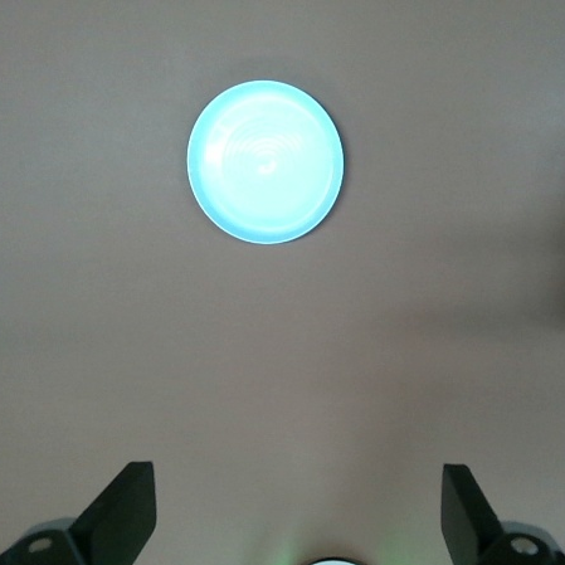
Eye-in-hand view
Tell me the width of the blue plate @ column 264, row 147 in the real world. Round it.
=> 0.18 meters
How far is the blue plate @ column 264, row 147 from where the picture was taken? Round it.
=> 0.57 meters
